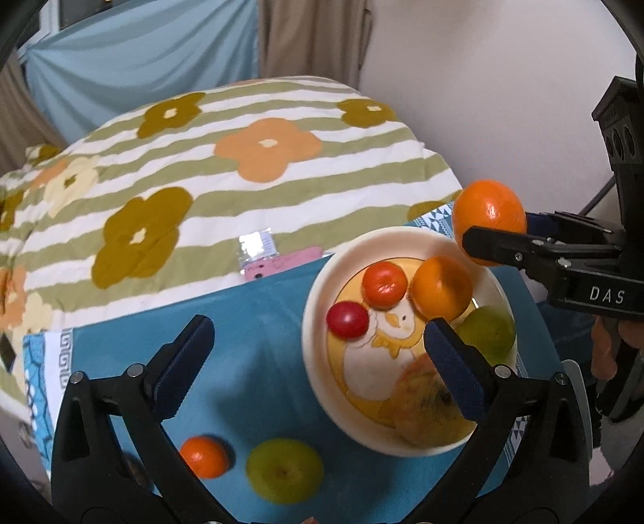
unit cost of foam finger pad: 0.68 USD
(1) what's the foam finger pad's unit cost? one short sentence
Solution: The foam finger pad costs 0.68 USD per unit.
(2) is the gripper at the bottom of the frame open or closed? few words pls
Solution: open, jaws apart
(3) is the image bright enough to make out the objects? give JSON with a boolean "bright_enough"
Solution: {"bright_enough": true}
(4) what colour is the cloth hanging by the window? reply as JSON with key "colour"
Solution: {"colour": "light blue"}
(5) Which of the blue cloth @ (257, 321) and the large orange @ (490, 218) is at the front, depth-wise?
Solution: The large orange
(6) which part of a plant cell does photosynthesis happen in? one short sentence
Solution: Photosynthesis happens in the chloroplasts.
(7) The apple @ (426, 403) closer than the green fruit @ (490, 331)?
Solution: Yes
